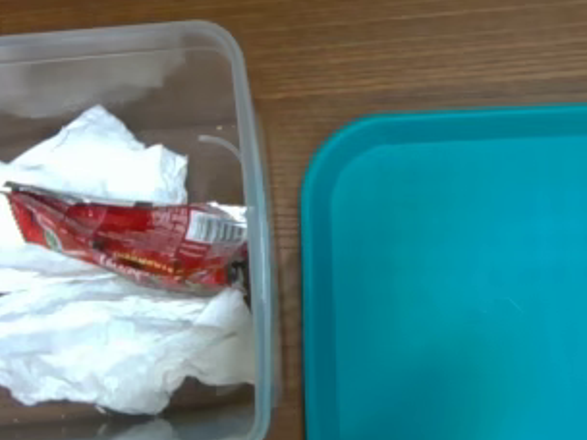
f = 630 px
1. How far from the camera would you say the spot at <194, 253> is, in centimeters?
Approx. 33.4 centimeters
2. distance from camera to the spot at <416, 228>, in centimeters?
Approx. 34.9 centimeters
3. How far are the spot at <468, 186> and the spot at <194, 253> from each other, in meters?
Approx. 0.154 meters
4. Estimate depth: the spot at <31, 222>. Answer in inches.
Approx. 14.0 inches
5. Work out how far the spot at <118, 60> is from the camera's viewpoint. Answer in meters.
Approx. 0.306 meters
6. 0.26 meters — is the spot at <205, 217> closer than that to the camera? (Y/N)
N
